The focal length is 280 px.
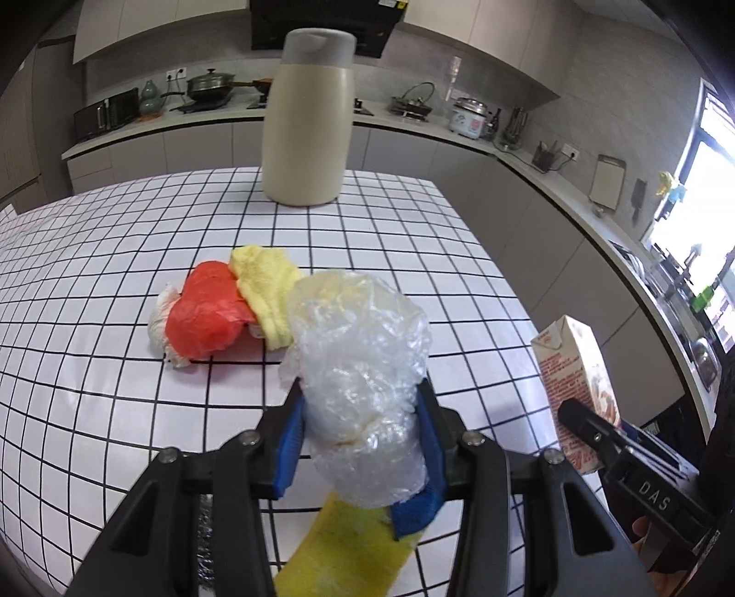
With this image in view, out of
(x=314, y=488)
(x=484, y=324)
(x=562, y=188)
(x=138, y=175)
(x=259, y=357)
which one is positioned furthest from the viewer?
(x=562, y=188)

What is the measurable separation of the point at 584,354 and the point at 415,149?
1704 millimetres

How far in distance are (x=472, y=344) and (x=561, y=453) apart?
0.216 meters

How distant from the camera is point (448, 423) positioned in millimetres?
85

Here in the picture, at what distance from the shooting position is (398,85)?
1.554 meters

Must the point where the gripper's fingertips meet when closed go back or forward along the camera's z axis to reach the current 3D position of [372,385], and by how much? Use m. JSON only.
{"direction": "back", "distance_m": 0.027}

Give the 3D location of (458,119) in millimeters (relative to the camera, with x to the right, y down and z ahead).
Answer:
(657, -1280, 1446)

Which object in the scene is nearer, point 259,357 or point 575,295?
point 259,357

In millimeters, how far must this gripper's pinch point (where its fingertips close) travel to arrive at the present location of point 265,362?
117

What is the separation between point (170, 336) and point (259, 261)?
90 millimetres

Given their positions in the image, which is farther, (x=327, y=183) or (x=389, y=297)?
(x=327, y=183)

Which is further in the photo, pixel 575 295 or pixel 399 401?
pixel 575 295

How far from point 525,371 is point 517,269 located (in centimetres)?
151.0

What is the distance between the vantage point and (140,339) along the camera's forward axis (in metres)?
0.202

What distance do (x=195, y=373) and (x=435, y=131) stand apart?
70.91 inches

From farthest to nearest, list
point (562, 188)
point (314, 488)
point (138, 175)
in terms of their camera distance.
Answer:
point (562, 188) > point (138, 175) > point (314, 488)

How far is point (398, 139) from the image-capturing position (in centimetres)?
142.6

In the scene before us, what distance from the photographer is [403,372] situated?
109mm

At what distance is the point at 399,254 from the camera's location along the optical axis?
1.142 ft

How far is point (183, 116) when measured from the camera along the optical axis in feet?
3.532

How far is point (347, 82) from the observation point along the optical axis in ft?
0.918

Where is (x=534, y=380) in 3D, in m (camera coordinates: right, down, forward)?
(0.187, 0.073, 0.251)

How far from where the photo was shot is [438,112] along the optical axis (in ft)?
5.740

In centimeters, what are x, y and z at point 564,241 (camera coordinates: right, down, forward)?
(105.3, -36.6, 112.2)

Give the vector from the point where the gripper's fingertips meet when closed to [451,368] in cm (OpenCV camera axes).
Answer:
(8.5, 1.7, 11.6)

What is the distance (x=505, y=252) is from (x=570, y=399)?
1.726m

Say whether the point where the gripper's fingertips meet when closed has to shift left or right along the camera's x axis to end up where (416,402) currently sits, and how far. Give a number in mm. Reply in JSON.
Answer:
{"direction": "right", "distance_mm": 23}
